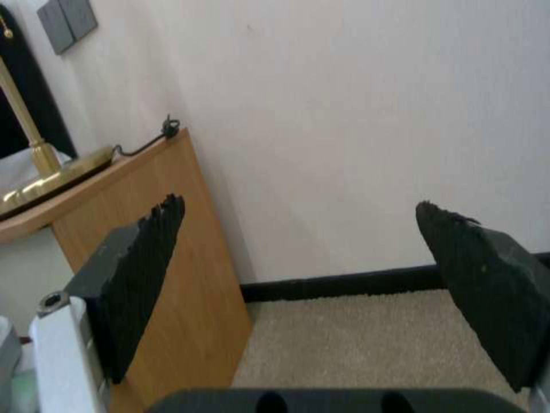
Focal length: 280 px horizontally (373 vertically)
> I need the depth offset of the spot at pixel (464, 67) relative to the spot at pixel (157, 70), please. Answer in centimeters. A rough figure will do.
My estimate is -20 centimetres.
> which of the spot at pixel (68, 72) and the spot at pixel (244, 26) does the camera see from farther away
The spot at pixel (68, 72) is the more distant one.
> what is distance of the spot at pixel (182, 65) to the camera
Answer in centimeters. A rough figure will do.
It's about 65 centimetres away.
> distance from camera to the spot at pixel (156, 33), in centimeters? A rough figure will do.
About 64 centimetres.
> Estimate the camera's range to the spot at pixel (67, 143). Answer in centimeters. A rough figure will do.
Maybe 86 centimetres.
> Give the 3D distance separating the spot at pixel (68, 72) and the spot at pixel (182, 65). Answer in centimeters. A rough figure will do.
Around 38 centimetres.
